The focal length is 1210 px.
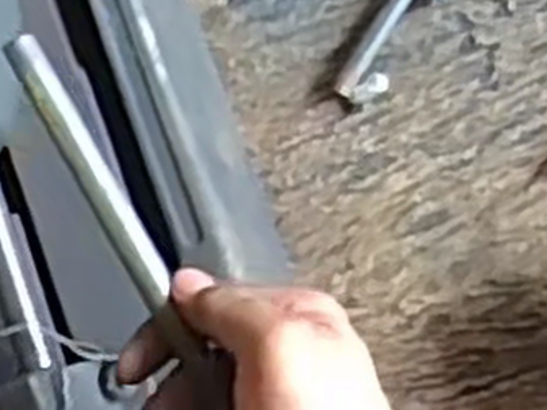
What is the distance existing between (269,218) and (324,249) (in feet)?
0.110

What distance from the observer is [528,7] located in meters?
0.601

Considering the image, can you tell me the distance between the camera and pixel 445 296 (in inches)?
23.58

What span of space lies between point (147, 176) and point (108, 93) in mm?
47

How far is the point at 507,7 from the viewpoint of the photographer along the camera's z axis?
60.3cm

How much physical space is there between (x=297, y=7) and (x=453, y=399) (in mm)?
214

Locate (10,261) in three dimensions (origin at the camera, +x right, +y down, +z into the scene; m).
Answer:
(-0.115, 0.024, 0.543)

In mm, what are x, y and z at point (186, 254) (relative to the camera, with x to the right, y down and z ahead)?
(-39, 22, 555)

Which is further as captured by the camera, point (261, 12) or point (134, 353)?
point (261, 12)

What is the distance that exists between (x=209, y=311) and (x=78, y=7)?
9.49 inches

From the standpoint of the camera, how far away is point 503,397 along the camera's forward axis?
1.937 feet

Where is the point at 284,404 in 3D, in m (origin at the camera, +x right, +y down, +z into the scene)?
(0.003, 0.059, 0.366)

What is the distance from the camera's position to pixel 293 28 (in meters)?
0.626

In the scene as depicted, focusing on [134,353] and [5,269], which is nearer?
[134,353]

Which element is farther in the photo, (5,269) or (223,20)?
(223,20)

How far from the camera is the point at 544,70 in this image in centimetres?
59.7

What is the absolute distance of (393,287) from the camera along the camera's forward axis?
604 millimetres

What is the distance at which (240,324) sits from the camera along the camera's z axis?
38.5cm

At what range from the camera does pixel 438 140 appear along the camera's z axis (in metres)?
0.606

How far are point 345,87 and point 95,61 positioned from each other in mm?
126

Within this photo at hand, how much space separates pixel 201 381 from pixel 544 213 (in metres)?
0.237

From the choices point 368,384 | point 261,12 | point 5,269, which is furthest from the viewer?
point 261,12

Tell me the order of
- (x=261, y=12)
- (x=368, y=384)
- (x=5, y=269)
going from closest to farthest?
(x=368, y=384) → (x=5, y=269) → (x=261, y=12)
